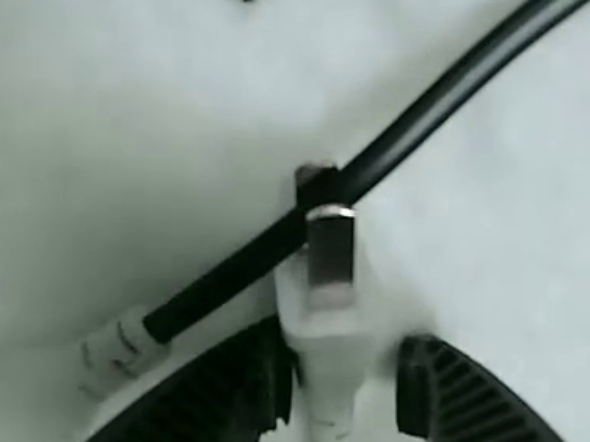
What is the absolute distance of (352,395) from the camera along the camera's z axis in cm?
11.8

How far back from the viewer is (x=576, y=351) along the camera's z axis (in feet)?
0.40

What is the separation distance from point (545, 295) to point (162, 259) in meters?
0.06

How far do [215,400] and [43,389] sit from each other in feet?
0.12

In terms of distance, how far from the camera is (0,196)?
0.12m

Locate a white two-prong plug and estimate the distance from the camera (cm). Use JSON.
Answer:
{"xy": [324, 309], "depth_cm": 11.1}

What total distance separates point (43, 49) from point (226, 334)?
2.22 inches

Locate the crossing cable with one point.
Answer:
(528, 35)

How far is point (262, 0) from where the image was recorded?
98 millimetres

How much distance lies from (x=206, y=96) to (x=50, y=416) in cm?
6.4

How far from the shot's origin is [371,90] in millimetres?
102

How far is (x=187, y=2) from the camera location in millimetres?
98

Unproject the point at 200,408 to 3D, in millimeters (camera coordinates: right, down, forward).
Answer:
(-14, 28, 105)

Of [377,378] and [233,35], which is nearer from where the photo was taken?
[233,35]

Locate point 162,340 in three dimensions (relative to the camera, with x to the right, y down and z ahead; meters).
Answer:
(-0.022, 0.020, 0.120)

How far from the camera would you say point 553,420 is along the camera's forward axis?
5.08 inches

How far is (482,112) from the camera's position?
104 mm

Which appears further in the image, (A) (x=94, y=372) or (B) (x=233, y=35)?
(A) (x=94, y=372)
